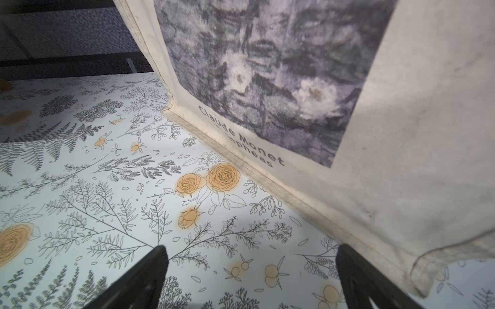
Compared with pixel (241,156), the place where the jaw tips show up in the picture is lower.
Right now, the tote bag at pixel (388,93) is 3.8 inches from the gripper tips.
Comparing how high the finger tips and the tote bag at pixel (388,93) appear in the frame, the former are lower.
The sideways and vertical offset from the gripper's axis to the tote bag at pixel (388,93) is 2.2 inches to the right and 3.1 inches up.
